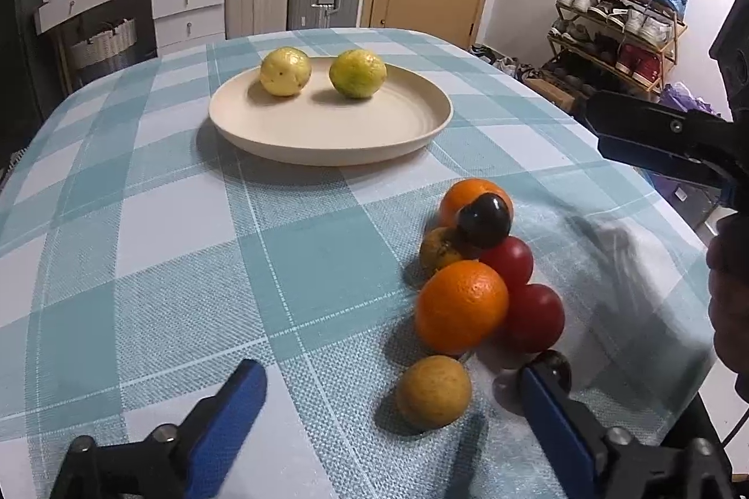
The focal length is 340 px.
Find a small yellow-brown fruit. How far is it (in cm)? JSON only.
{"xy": [433, 392], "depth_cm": 11.0}
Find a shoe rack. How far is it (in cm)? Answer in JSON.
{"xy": [613, 47], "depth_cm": 112.5}
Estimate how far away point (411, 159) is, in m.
0.238
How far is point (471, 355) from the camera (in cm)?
14.9
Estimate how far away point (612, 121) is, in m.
0.105
